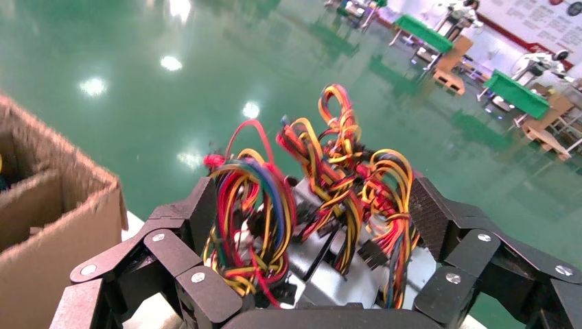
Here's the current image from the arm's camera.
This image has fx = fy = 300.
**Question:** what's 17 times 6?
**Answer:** it's 102

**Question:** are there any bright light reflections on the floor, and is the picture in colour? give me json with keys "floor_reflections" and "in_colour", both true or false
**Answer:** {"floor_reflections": true, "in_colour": true}

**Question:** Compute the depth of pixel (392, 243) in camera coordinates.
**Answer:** roughly 0.30 m

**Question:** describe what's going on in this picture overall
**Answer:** a black gripper is reaching toward some bundles of multicoloured cables with metal boxes beneath them, with part of a cardboard box on the left. behind that is a shiny green floor, with green-topped tables and wooden chairs or stools in the upper right.

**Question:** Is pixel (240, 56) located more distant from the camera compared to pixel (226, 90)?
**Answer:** yes

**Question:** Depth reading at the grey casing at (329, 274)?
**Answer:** roughly 0.29 m

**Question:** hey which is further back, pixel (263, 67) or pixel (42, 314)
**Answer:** pixel (263, 67)

